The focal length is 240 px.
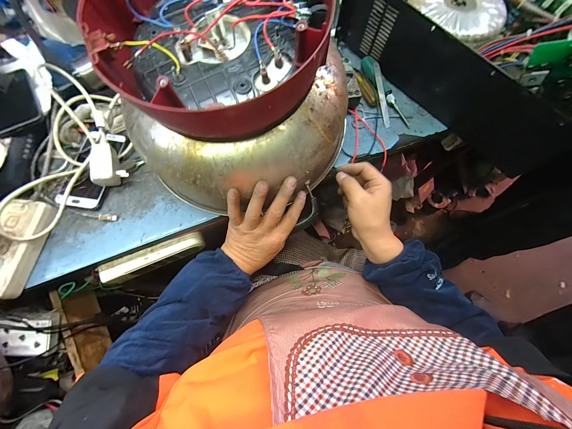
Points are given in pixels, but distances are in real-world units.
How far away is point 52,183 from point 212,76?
383 mm

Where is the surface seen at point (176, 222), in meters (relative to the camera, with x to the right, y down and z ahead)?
(-0.190, 0.014, 0.420)

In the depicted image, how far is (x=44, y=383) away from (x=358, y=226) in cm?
61.8

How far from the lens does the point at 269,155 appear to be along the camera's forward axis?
0.316 metres

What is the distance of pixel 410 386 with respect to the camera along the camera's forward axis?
19.0cm

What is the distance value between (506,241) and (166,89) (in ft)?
4.768

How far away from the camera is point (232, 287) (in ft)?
1.203

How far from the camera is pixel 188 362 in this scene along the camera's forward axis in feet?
1.092

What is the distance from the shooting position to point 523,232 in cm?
102.8

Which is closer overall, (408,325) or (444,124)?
(408,325)

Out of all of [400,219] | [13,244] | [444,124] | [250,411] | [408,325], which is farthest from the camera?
[400,219]

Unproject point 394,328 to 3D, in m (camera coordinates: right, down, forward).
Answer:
(0.115, 0.121, 0.258)

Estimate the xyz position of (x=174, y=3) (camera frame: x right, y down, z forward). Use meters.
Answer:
(-0.146, -0.275, 0.316)

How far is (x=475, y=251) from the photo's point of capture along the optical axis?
122.3 cm

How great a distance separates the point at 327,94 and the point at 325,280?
0.289 metres

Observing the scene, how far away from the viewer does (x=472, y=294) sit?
3.709 ft

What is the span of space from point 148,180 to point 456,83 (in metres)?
0.582

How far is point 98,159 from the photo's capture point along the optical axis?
0.402m

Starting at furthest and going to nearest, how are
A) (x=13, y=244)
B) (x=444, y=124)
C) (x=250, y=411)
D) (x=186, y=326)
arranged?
1. (x=444, y=124)
2. (x=13, y=244)
3. (x=186, y=326)
4. (x=250, y=411)

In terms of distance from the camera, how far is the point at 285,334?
240mm

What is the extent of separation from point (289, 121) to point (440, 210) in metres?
1.284

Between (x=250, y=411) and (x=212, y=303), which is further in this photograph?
(x=212, y=303)
